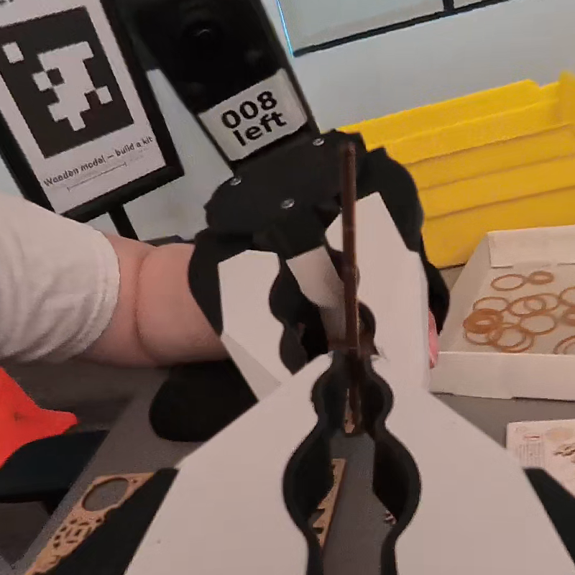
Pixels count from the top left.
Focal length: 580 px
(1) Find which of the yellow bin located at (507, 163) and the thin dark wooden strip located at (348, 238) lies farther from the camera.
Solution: the yellow bin
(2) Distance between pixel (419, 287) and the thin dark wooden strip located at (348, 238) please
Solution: roughly 0.047 m
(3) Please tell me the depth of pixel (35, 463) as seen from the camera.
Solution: roughly 0.644 m
